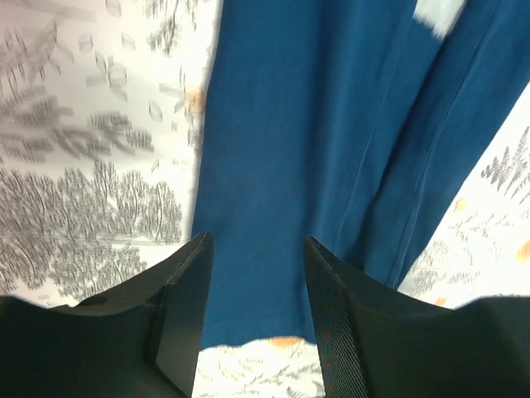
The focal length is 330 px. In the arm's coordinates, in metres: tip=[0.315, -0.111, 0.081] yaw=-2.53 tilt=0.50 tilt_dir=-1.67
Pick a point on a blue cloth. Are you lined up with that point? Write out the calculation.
Blue cloth: pixel (320, 83)
Spot straight below the gripper: (223, 186)
Error right in the image ≈ 0.059 m
Error up in the image ≈ 0.058 m
Image right, in the arm's axes = (cos(yaw), sin(yaw)) = (cos(-2.53), sin(-2.53)) = (-0.819, -0.574)
Image up, in the arm's axes = (-sin(yaw), cos(yaw)) = (0.574, -0.819)
Move = error right × image right + error up × image up = 0.059 × (-0.819, -0.574) + 0.058 × (0.574, -0.819) = (-0.015, -0.081) m
New position = tip + move = (0.315, -0.111) + (-0.015, -0.081) = (0.300, -0.192) m
Distance to move = √((-0.015)² + (-0.081)²) = 0.082 m
Lined up (within 0.02 m)? 0.082 ≥ 0.02, so no
